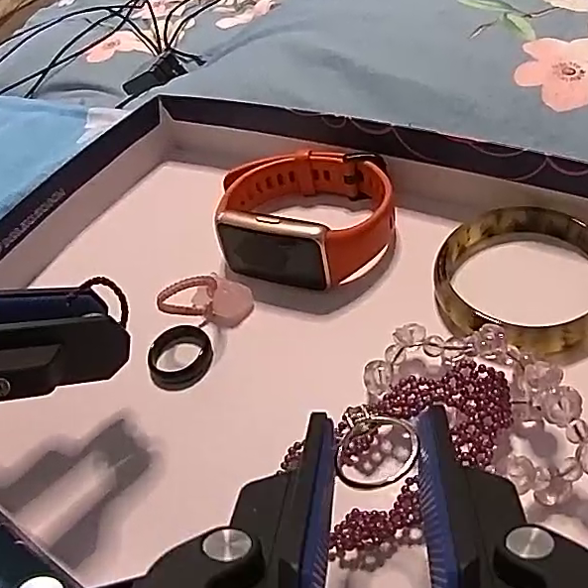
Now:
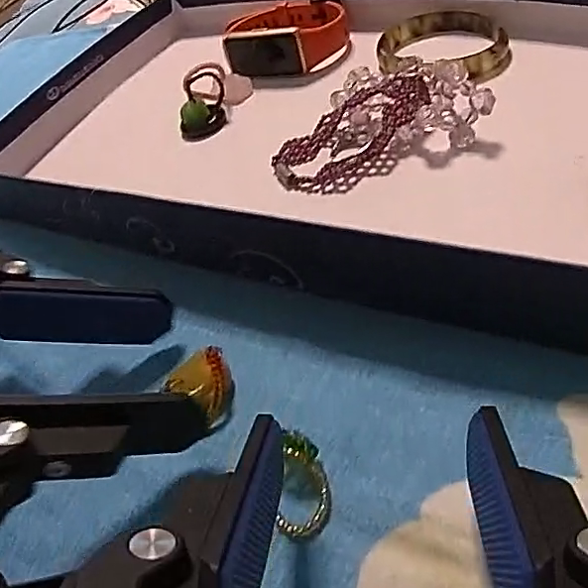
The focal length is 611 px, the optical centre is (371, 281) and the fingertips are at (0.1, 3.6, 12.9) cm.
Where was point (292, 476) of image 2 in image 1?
out of view
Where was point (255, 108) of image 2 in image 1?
[257, 340]
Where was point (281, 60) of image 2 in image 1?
[297, 260]
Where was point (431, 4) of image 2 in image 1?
[514, 194]
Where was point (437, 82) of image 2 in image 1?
[522, 385]
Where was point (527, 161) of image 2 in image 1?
out of view
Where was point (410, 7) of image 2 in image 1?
[483, 193]
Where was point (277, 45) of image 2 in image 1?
[291, 242]
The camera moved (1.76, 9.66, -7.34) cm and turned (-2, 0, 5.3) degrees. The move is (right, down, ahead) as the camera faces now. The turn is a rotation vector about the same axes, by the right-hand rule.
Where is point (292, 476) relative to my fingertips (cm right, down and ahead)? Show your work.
Match in image 1: out of view, so can't triangulate
Depth by eye: about 14.4 cm
Right of the camera: about -1.9 cm
Down from the camera: about 4.8 cm
Offset = (right, down, depth) - fingertips = (-1.9, 4.8, 14.4) - (0.1, 3.6, 12.9) = (-2.0, 1.2, 1.5) cm
Between the fingers? maybe
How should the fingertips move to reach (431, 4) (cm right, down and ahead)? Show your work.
Match in image 1: (514, 194)
Lens distortion: too large to triangulate
Depth by eye: about 28.8 cm
Right of the camera: about 3.1 cm
Down from the camera: about -14.1 cm
Offset = (right, down, depth) - fingertips = (3.1, -14.1, 28.8) - (0.1, 3.6, 12.9) = (3.0, -17.7, 15.9) cm
Between the fingers? no
